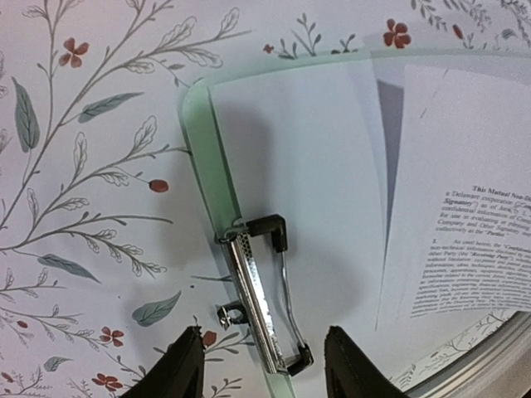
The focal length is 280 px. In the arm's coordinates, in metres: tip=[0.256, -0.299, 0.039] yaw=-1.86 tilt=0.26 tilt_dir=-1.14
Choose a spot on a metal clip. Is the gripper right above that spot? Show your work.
Metal clip: pixel (253, 308)
Spot straight below the gripper: (250, 292)
Error right in the image ≈ 0.001 m
Error up in the image ≈ -0.009 m
Image right, in the arm's axes = (cos(yaw), sin(yaw)) = (cos(-1.86), sin(-1.86)) = (-0.285, -0.958)
Image up, in the arm's axes = (-sin(yaw), cos(yaw)) = (0.958, -0.285)
Move = error right × image right + error up × image up = 0.001 × (-0.285, -0.958) + (-0.009) × (0.958, -0.285) = (-0.009, 0.002) m
New position = tip + move = (0.256, -0.299) + (-0.009, 0.002) = (0.247, -0.297) m
Distance to move = √((-0.009)² + 0.002²) = 0.009 m
Lined up (within 0.02 m)? 0.009 < 0.02, so yes
